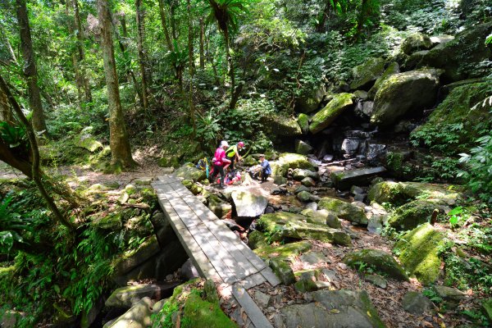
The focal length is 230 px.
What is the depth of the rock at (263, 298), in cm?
283.1
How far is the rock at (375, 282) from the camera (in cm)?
331.2
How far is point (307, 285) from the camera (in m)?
2.914
